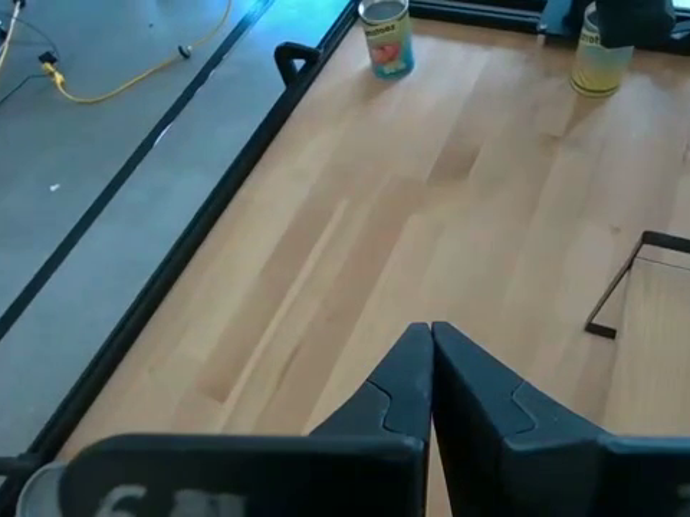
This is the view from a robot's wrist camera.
how far away is the point at [466, 216] from the point at [431, 454]
[1] 275 millimetres [2] 519 millimetres
-> 1
How far is it from the point at [354, 286] over to the point at [628, 230]?
[1] 1092 millimetres [2] 172 millimetres [3] 590 millimetres [4] 319 millimetres
-> 4
How far off is the point at [431, 454] from whoever took this picture?
[1] 68 millimetres [2] 126 millimetres [3] 436 millimetres [4] 235 millimetres
-> 3
How far away from the viewer does the point at [56, 28] sit?
[1] 1588 millimetres [2] 2756 millimetres
-> 2
Depth estimate for the point at [466, 216], please.
[1] 978 millimetres [2] 556 millimetres [3] 317 millimetres
-> 2
